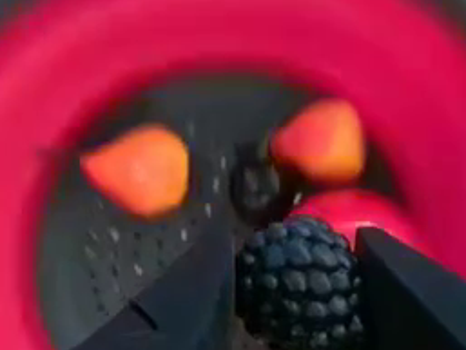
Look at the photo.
If the gripper picked up the dark bumpy berry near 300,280, would it bring it closer to the camera or farther from the camera to place it at the small orange fruit near 135,169?
farther
Please say whether the small orange fruit near 135,169 is too wide for gripper fingers that open to 7.2 cm. Answer yes or no.
no
is the dark bumpy berry left or right of the small orange fruit near 135,169 in this picture?
right
Starting from the dark bumpy berry, which way in the image do you go to reach the small orange fruit near 135,169: up or down?
up
